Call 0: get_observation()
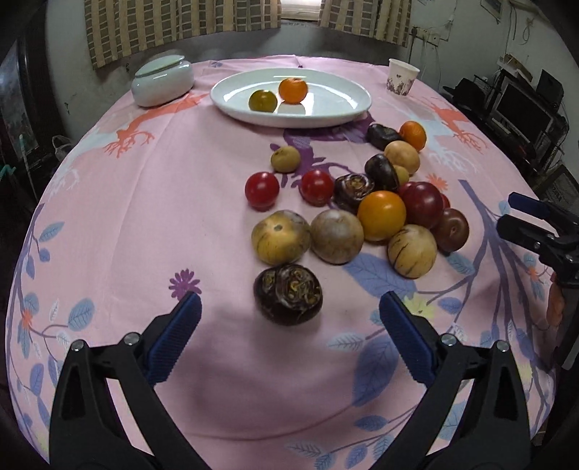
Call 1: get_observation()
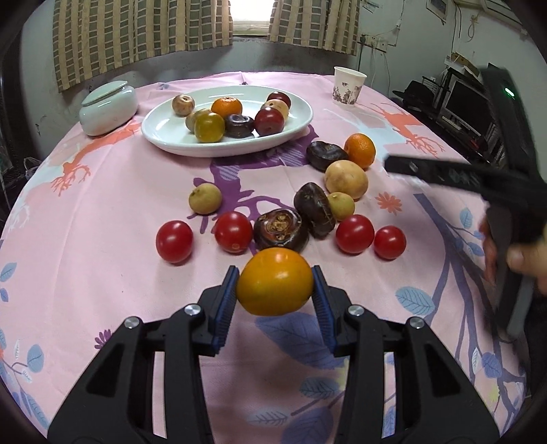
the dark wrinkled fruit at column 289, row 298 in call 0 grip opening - 4.1 centimeters
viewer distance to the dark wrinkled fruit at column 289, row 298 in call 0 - 12.5 centimeters
